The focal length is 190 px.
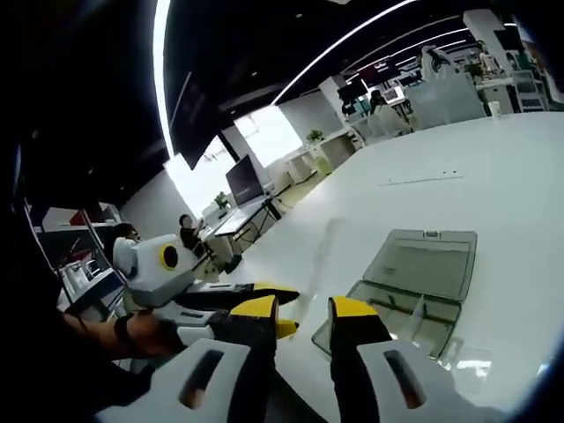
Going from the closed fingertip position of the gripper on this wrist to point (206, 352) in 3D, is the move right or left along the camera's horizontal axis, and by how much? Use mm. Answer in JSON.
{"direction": "left", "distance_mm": 42}

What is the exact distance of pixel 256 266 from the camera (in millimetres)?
610

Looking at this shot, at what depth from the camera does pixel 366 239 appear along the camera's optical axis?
1.336 ft

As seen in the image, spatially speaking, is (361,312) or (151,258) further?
(151,258)

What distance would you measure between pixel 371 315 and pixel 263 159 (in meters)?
5.05

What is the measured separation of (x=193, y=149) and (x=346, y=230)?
947 mm

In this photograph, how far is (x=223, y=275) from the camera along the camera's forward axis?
698 mm

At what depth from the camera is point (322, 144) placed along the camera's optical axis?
384.0 centimetres

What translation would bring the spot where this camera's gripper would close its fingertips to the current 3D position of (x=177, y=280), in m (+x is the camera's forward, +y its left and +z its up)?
(0.026, 0.134, -0.012)

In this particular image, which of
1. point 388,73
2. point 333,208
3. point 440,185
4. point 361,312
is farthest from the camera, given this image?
point 388,73

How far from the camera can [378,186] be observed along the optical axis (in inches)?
23.23

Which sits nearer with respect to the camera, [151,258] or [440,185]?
[151,258]

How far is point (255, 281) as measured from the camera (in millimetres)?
523

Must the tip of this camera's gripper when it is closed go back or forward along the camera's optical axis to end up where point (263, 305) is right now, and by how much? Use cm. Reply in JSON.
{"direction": "back", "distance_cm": 4.2}

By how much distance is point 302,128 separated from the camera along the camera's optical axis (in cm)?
526.2

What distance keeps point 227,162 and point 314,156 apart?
6.835ft

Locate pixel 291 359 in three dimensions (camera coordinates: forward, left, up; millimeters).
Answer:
(236, 10, -236)

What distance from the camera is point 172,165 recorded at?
11.710 ft

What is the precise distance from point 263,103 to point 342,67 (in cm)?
288.0

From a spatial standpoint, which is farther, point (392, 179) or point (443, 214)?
point (392, 179)

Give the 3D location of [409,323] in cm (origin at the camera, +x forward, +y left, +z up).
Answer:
(18.6, -15.1, -14.7)

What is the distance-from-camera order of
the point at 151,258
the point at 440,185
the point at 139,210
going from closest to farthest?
the point at 151,258 → the point at 440,185 → the point at 139,210

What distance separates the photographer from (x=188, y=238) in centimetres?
294.6

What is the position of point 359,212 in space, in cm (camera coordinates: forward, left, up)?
(52.1, -18.3, 0.7)

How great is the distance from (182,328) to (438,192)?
529 mm

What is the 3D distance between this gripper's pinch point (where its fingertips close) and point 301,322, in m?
0.23

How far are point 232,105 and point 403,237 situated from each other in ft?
15.48
